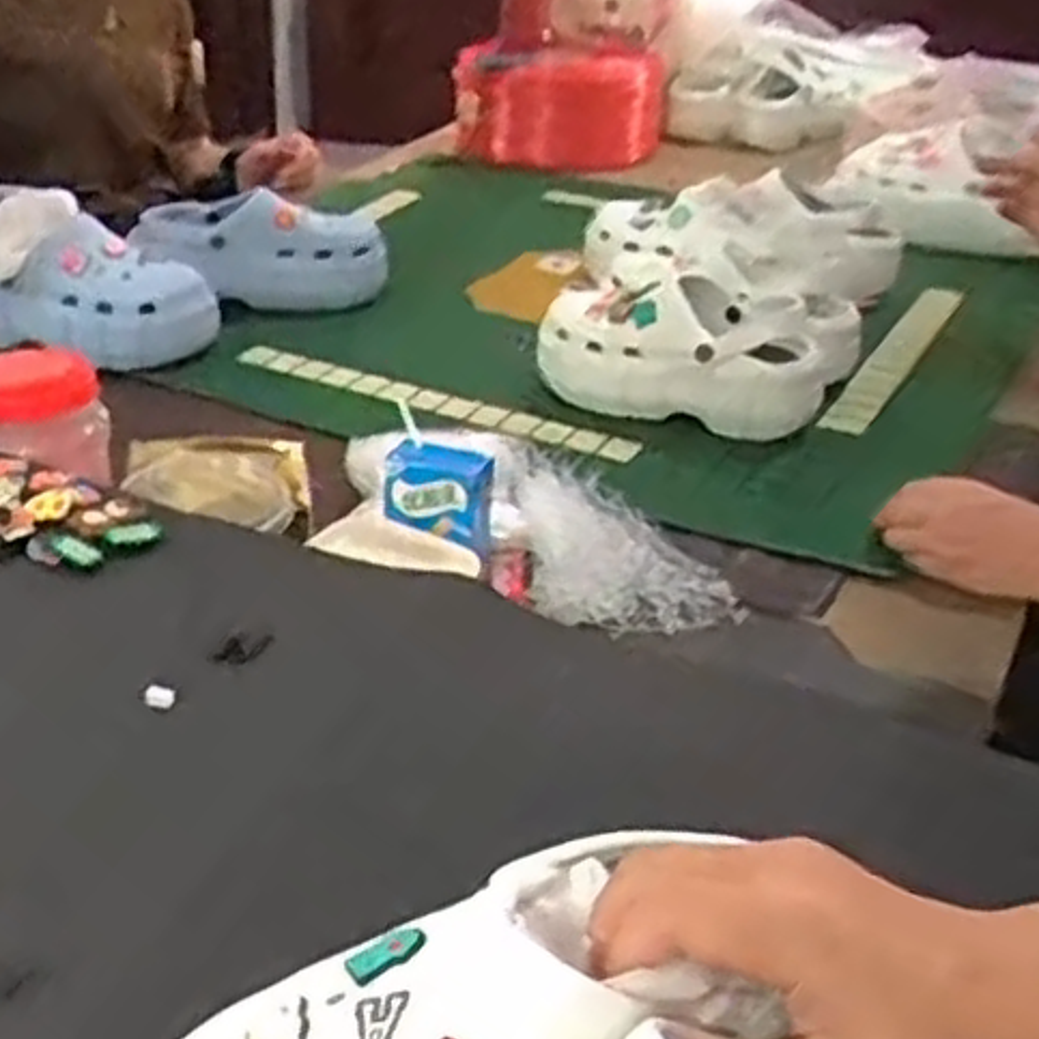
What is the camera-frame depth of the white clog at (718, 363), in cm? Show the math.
Edges: (541, 319), (848, 377)
Actual span across the line of sight ≈ 27.9 cm
Apparent span = √((848 - 541)² + (377 - 319)²) = 312 px
Focal length ≈ 1340 px
Depth = focal length × actual span / apparent span = 1340 × 27.9 / 312 = 119.8 cm
